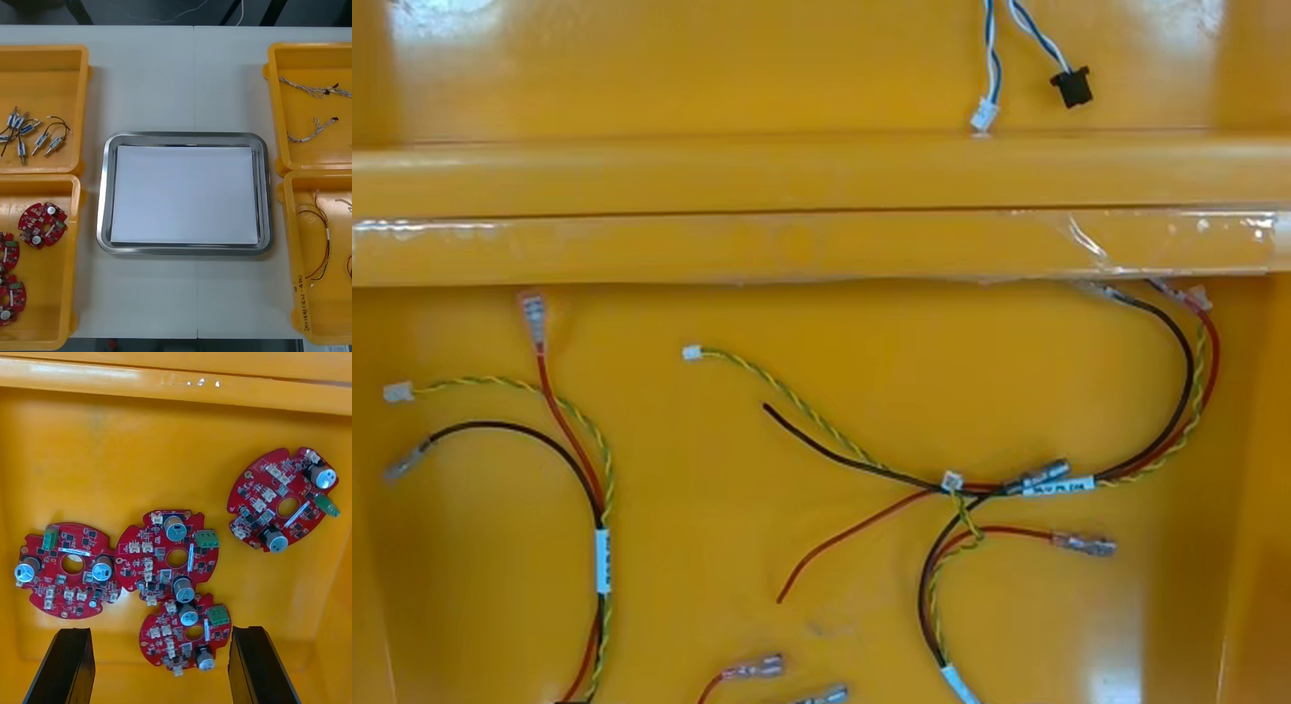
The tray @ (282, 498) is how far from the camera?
253 mm
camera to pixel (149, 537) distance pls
260 mm
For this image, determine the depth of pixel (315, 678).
334 mm
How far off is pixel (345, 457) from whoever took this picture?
250 mm
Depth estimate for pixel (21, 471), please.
241 mm
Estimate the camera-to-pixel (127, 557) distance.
264 mm
